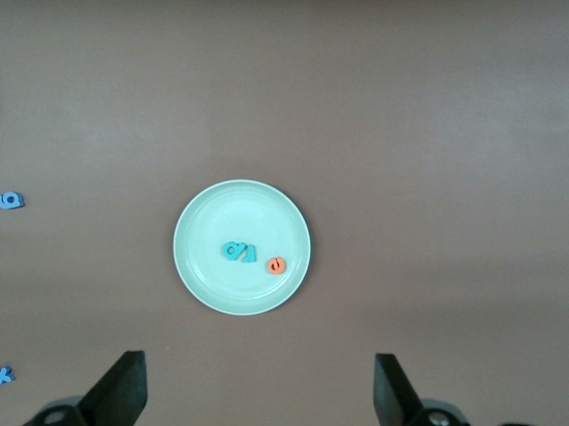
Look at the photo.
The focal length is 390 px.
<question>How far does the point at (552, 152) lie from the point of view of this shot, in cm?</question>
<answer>~56.5 cm</answer>
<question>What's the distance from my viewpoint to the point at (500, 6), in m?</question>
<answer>~0.551 m</answer>
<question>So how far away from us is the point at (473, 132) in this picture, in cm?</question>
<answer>~56.6 cm</answer>
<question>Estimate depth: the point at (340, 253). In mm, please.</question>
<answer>~584 mm</answer>
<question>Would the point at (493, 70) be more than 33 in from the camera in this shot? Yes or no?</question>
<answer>no</answer>
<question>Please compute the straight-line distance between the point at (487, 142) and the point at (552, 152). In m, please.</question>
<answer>~0.099 m</answer>
